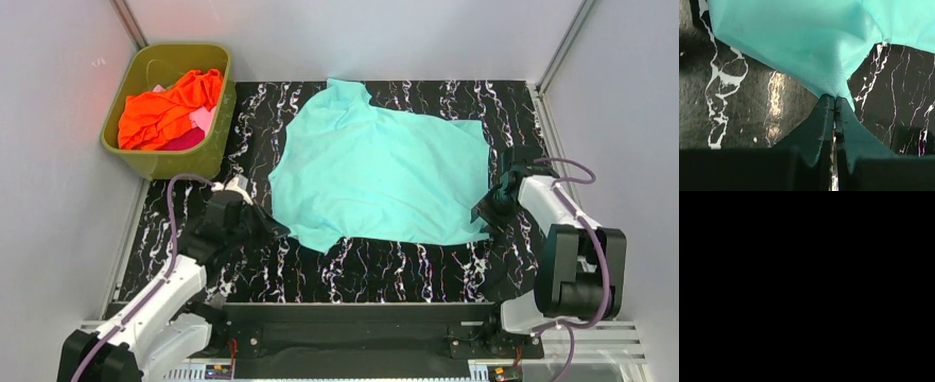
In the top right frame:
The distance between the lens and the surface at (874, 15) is 25.7 centimetres.
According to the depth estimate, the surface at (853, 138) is 9.0 centimetres from the camera.
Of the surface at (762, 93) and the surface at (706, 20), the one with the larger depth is the surface at (762, 93).
